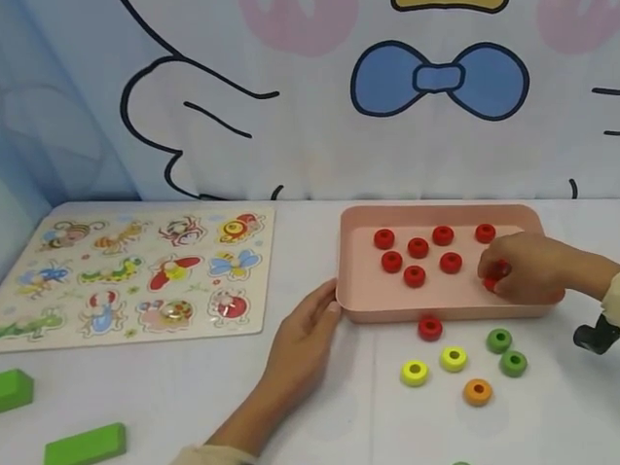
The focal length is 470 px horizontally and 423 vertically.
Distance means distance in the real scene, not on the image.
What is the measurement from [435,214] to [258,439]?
379 mm

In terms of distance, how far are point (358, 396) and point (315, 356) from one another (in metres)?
0.070

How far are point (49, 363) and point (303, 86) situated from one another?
1.392 ft

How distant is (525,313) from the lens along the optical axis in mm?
532

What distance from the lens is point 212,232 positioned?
0.682m

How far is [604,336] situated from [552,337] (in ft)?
0.309

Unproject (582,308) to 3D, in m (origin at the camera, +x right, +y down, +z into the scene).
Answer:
(0.339, 0.106, 0.533)

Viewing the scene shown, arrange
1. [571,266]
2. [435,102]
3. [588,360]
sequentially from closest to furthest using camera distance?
[571,266] < [588,360] < [435,102]

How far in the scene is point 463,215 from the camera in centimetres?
63.0

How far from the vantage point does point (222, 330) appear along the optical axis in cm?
56.9

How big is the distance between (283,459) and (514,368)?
254 millimetres

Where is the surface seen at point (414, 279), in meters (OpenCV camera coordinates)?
(0.128, 0.064, 0.571)

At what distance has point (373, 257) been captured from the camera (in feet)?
2.023

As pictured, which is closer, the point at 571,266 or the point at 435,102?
the point at 571,266

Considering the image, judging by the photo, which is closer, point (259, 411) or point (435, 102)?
point (259, 411)

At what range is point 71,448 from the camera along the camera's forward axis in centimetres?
48.1

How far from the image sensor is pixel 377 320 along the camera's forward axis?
0.554 m

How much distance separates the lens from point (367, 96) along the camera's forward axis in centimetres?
57.7

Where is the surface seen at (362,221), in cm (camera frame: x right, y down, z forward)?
(7.1, -1.6, 64.7)

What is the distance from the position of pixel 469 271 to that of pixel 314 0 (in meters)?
0.376

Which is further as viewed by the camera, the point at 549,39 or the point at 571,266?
the point at 549,39

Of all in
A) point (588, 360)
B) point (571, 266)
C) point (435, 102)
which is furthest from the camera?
point (435, 102)

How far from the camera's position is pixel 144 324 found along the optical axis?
58.6 centimetres
